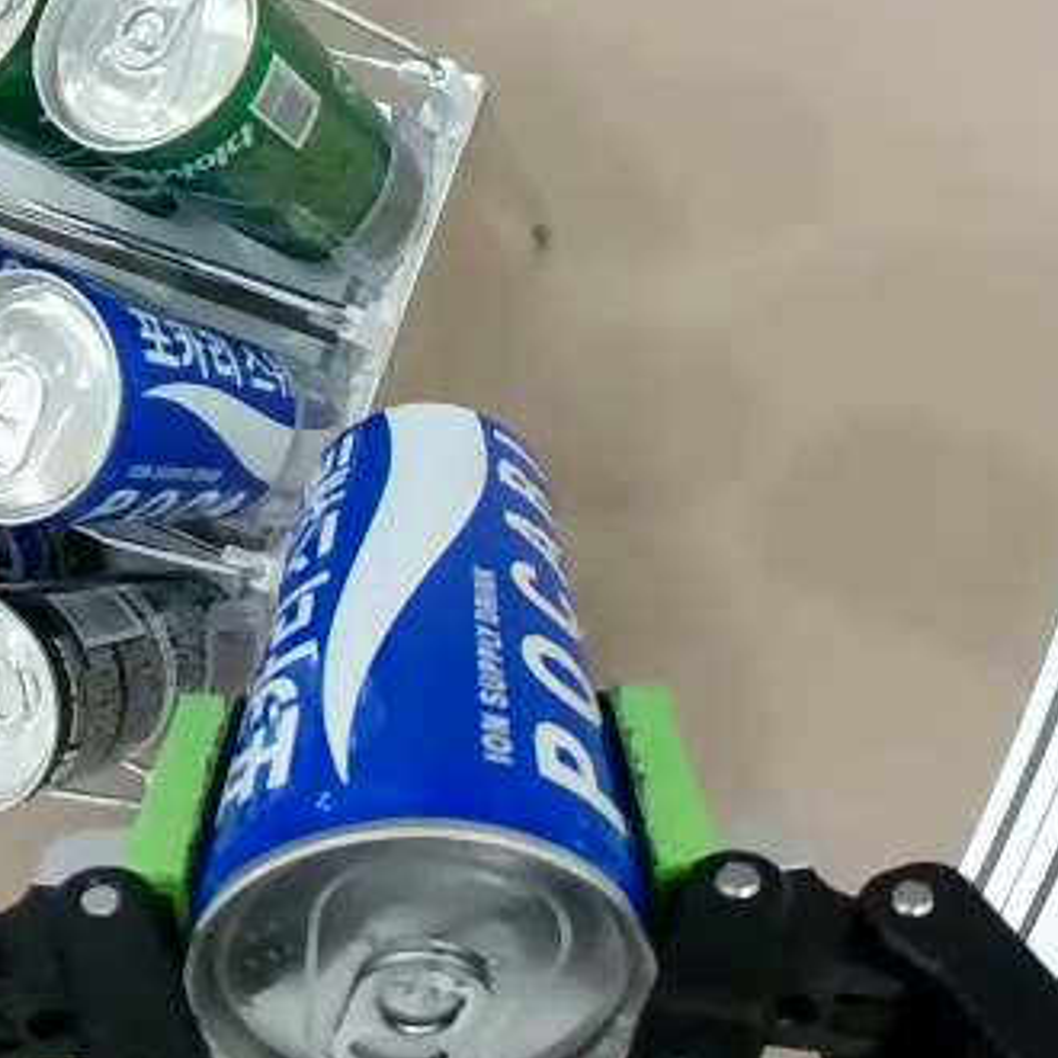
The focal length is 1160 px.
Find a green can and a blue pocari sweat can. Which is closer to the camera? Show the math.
Green can: at (177, 65), depth ≈ 22.4 cm
Blue pocari sweat can: at (418, 940), depth ≈ 10.5 cm
Depths: 10.5 < 22.4
Closer: blue pocari sweat can
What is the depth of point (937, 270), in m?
0.321
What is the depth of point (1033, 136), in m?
0.317
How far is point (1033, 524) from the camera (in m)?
0.307
